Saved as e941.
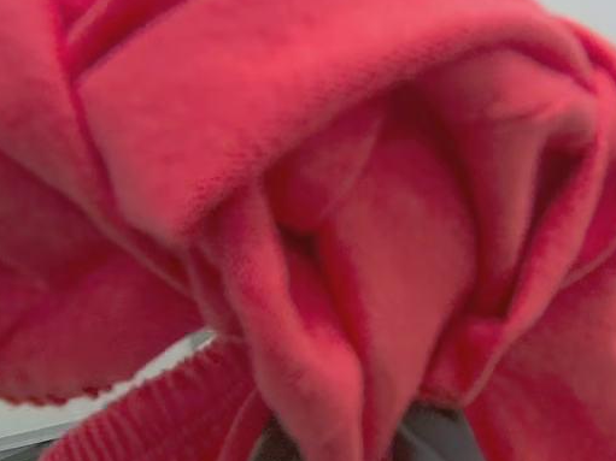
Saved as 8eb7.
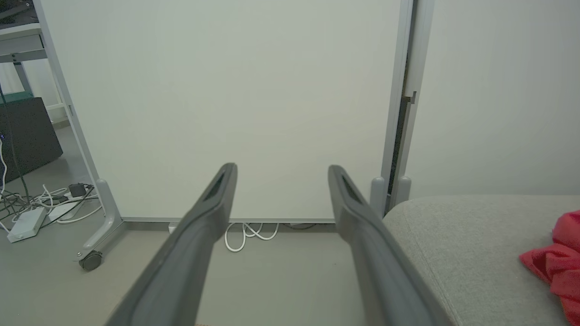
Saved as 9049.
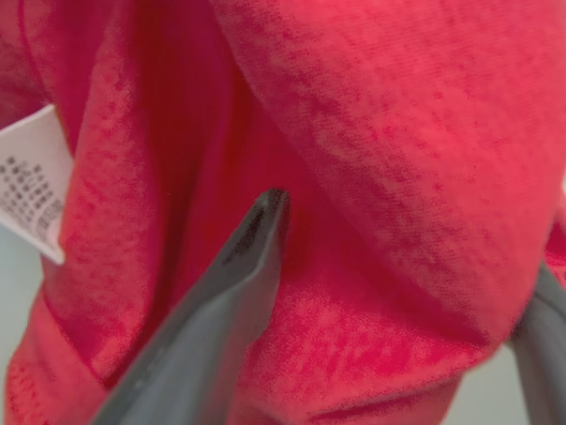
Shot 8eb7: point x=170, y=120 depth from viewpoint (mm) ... 693
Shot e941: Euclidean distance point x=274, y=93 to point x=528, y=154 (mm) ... 33
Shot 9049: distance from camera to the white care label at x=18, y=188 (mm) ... 97
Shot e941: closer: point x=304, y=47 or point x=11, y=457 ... point x=304, y=47
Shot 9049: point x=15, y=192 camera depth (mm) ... 97
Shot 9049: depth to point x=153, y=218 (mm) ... 102
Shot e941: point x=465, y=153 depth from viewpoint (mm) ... 76
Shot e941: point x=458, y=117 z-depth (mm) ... 74
